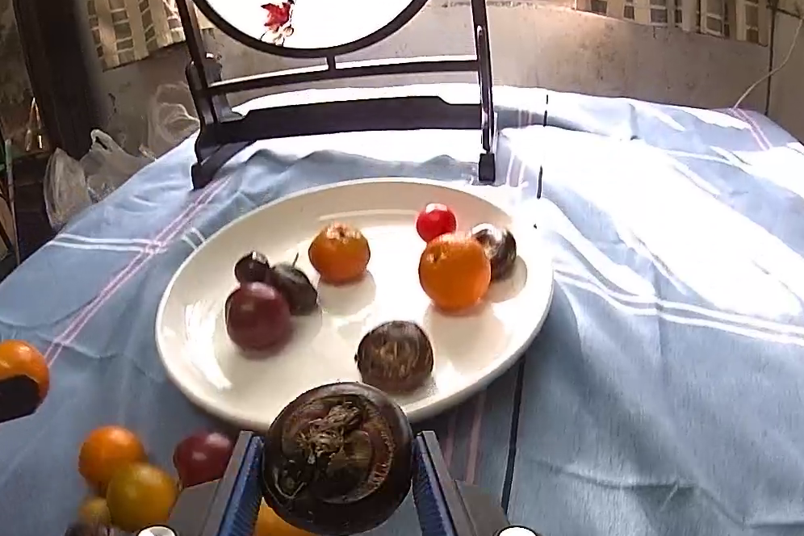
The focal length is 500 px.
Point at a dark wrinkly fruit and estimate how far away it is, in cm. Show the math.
Position in the image: (288, 278)
Opposite edges: (275, 266), (313, 309)
Span in the image = √((313 - 275)² + (309 - 266)²) = 57 px
Actual span ≈ 3.8 cm
Depth = focal length × actual span / span in the image = 500 × 3.8 / 57 = 33.3 cm
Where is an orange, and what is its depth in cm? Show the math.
Position in the image: (454, 271)
Opposite edges: (437, 237), (471, 306)
Span in the image = √((471 - 437)² + (306 - 237)²) = 77 px
Actual span ≈ 4.6 cm
Depth = focal length × actual span / span in the image = 500 × 4.6 / 77 = 29.9 cm
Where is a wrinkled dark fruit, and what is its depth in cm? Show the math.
Position in the image: (396, 355)
Opposite edges: (356, 357), (433, 357)
Span in the image = 433 - 356 = 77 px
Actual span ≈ 4.1 cm
Depth = focal length × actual span / span in the image = 500 × 4.1 / 77 = 26.6 cm
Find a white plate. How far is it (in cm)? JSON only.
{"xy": [244, 388], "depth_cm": 29.1}
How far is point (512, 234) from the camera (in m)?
0.326
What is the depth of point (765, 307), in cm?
25.9
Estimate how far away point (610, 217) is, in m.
0.379
